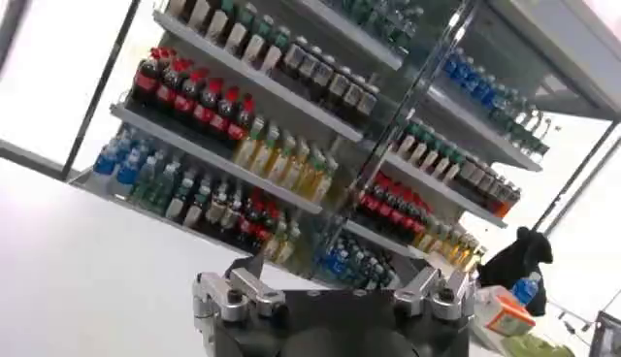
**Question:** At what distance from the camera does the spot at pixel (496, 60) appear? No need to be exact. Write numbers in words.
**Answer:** One hundred sixty-six centimetres

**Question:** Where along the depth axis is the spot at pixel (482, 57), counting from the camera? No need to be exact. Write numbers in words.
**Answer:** One hundred seventy-two centimetres

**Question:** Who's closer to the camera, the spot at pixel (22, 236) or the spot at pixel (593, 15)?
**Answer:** The spot at pixel (22, 236)

